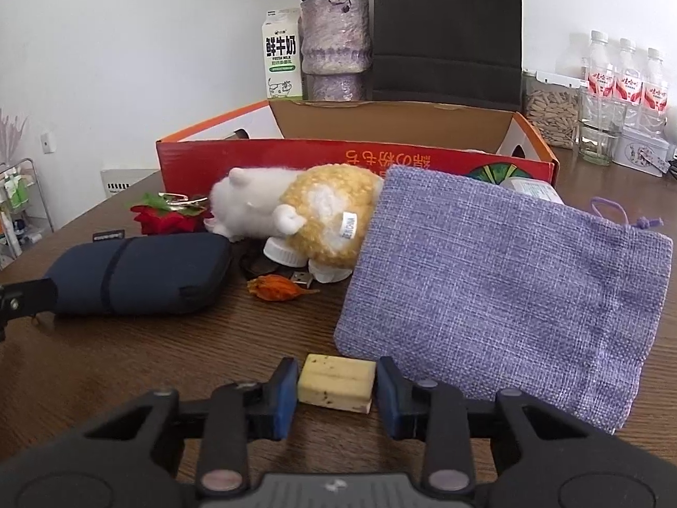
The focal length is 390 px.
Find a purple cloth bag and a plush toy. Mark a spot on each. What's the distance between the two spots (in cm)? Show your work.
Purple cloth bag: pixel (485, 288), depth ~ 16.0 cm
Plush toy: pixel (323, 215), depth ~ 18.7 cm
Offset in the image plane ~ 7.9 cm
Depth offset = 18.7 - 16.0 = 2.7 cm
Total distance = sqrt(offset in the image plane**2 + depth offset**2) = sqrt(7.9**2 + 2.7**2) = 8.3 cm
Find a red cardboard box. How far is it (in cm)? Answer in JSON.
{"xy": [314, 124], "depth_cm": 49.6}
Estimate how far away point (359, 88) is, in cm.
67.1
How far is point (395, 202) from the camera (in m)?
0.182
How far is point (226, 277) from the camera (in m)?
0.254
